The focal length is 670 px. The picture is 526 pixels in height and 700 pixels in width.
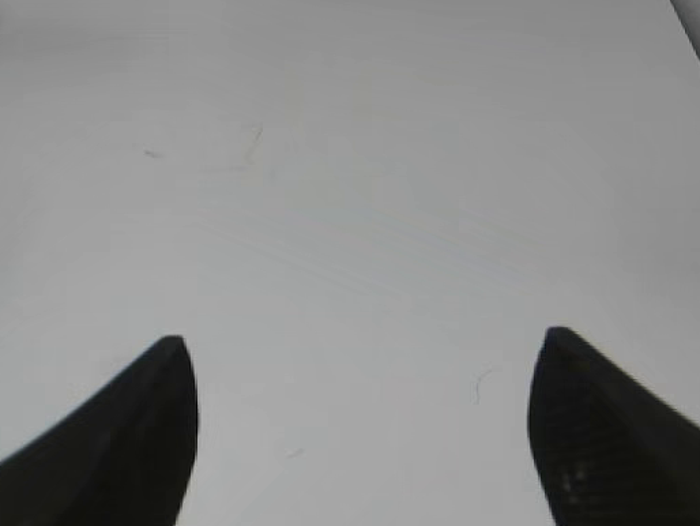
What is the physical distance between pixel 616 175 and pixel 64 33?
417 mm

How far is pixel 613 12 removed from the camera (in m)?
0.552

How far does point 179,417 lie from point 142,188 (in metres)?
0.336

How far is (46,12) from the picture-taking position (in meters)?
0.531

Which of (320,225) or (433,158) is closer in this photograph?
(320,225)

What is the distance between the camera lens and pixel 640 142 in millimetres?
458

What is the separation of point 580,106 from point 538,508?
29.5 cm

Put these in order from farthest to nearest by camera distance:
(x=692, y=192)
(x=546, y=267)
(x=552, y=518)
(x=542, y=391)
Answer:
(x=692, y=192) → (x=546, y=267) → (x=552, y=518) → (x=542, y=391)

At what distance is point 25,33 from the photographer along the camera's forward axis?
51.4 centimetres

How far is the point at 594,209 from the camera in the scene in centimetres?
42.0

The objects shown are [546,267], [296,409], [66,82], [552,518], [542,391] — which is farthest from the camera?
[66,82]

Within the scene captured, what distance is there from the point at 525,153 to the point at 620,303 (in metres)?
0.126

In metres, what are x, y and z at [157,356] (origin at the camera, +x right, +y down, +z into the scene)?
(-0.031, 0.015, 0.109)

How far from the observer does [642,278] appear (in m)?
0.389

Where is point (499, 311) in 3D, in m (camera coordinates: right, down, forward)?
(0.084, 0.027, 0.373)

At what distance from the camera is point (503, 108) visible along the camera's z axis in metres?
0.477

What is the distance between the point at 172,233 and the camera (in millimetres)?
402

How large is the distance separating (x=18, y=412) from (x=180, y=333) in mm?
83

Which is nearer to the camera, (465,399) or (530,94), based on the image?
(465,399)

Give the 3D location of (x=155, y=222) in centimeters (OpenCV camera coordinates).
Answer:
(-11.6, -2.4, 40.6)

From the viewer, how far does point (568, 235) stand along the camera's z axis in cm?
40.8

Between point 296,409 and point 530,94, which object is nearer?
point 296,409

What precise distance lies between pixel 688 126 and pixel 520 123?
0.393 ft
